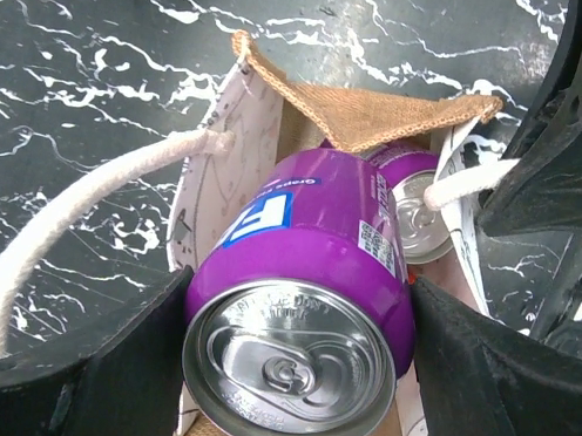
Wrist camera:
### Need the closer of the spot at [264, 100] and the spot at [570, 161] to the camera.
spot at [570, 161]

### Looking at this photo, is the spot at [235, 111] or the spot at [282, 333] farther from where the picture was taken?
spot at [235, 111]

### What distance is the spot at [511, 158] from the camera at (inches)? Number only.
7.4

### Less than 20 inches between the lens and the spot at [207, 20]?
Yes.

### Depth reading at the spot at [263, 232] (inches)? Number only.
4.7

